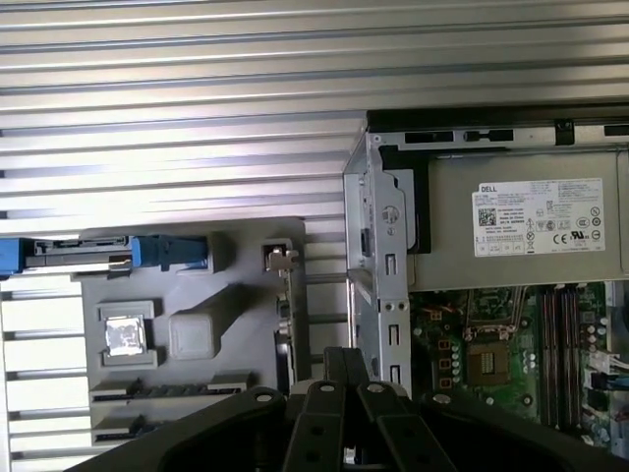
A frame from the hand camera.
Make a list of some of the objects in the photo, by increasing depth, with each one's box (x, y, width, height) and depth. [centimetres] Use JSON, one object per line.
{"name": "silver CPU chip", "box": [105, 316, 41, 40], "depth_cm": 36.2}
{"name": "green motherboard", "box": [411, 283, 198, 162], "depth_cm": 37.0}

